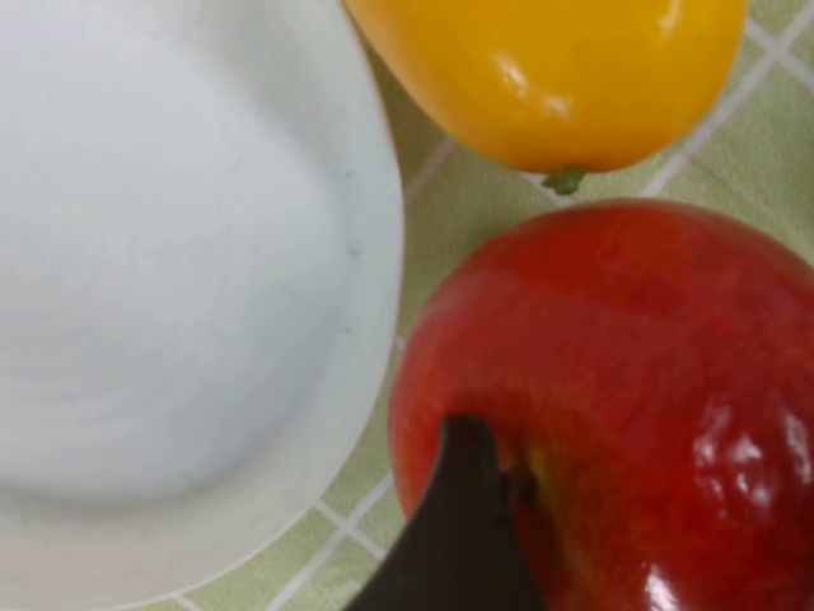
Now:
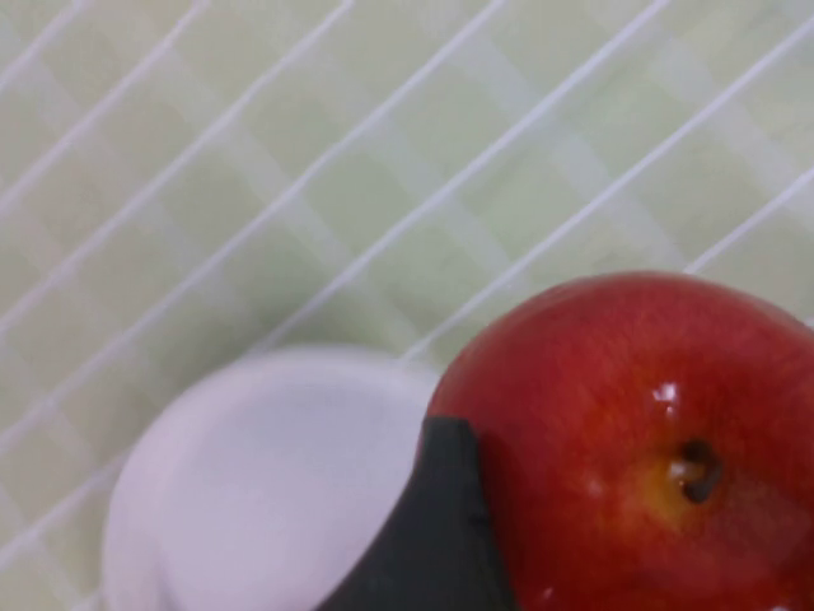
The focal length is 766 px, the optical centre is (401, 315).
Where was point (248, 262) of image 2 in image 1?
out of view
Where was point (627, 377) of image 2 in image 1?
moved
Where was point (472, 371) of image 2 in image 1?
moved
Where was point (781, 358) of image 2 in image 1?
moved
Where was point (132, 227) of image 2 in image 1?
out of view
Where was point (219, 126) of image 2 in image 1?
out of view
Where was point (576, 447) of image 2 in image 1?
moved
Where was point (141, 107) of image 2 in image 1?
out of view
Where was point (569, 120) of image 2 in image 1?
out of view
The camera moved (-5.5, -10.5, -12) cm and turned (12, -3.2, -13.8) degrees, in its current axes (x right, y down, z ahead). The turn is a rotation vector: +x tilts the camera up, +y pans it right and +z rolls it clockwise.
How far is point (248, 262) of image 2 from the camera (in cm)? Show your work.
Same point in image 1: out of view, so can't triangulate
Depth by eye ≈ 31.0 cm
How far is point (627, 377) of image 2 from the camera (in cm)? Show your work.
Same point in image 1: it moved, so can't triangulate
Depth by eye ≈ 10.1 cm
